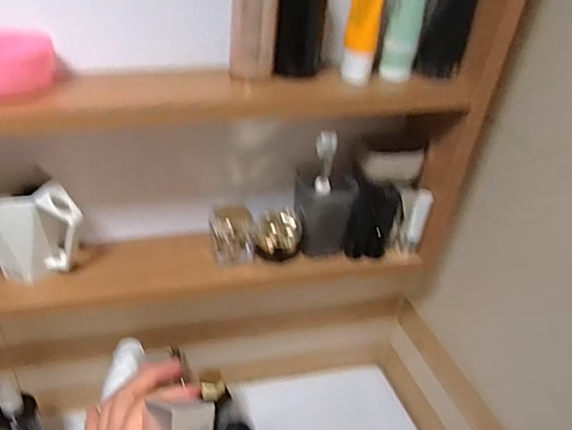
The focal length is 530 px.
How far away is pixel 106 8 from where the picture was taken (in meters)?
0.488

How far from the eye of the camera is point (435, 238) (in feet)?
2.094

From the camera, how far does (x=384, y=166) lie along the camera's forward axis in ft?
2.009

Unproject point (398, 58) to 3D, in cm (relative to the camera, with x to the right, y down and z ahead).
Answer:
(10.3, -14.7, 55.1)

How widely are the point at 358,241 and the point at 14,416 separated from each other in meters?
0.471

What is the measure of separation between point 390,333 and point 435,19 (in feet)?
1.666

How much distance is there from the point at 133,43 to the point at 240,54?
104mm

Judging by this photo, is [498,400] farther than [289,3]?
Yes

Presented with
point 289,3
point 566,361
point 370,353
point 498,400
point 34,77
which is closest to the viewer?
point 34,77

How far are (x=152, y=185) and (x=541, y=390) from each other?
48.4 centimetres

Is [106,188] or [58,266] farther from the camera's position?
[106,188]

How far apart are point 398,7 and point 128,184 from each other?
32.5 cm

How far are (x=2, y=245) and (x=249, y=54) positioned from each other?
0.303 meters

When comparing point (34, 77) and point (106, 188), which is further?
point (106, 188)

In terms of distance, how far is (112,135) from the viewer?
1.784ft

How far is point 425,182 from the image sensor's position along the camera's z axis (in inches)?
24.37

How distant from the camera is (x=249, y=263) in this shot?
0.598 meters

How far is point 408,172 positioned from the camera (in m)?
0.618

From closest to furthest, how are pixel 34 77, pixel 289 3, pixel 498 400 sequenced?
pixel 34 77 < pixel 289 3 < pixel 498 400

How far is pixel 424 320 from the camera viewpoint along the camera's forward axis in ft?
2.629

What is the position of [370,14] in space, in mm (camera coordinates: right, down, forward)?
(68, -171, 499)

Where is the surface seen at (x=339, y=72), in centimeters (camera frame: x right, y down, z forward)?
(4.7, -13.4, 54.4)

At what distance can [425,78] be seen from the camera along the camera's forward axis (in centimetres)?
56.0
